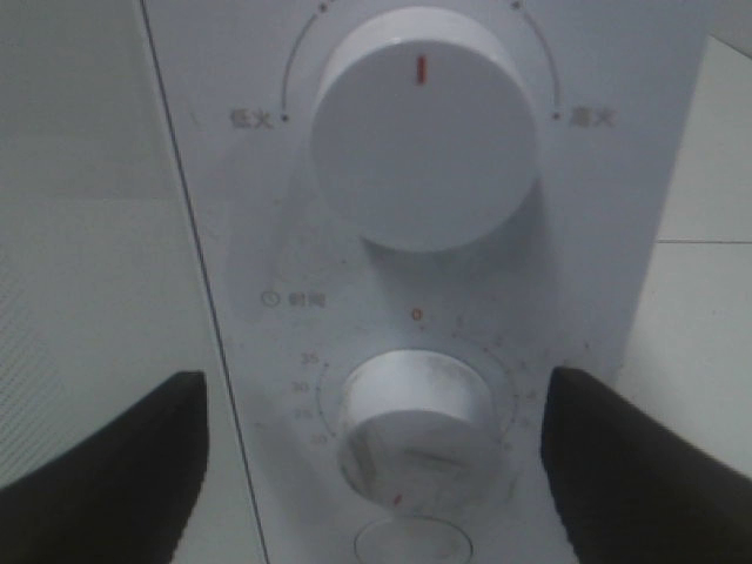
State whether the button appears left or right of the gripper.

Right.

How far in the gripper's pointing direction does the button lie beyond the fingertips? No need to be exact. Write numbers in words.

Four centimetres.

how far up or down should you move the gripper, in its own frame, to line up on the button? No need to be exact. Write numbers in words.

Down: seven centimetres.

